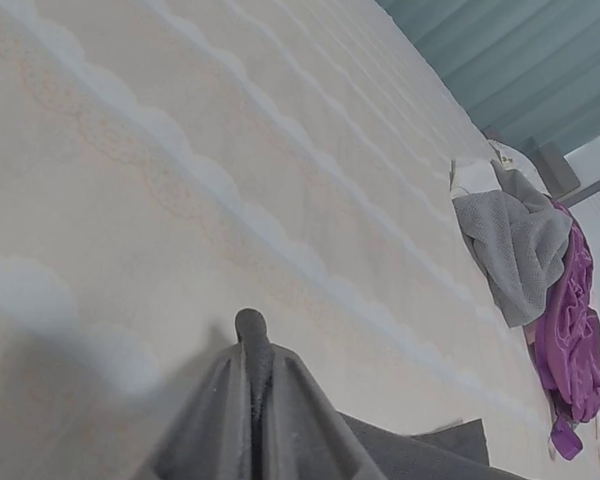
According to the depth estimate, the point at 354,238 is 197 mm from the camera.
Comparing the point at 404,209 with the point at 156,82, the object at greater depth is the point at 404,209.
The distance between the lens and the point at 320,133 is 219 mm.
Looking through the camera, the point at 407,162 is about 327 mm away.
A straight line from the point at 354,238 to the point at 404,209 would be 91 mm long.
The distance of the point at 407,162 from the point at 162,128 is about 259 mm.
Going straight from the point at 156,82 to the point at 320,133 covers 116 mm.
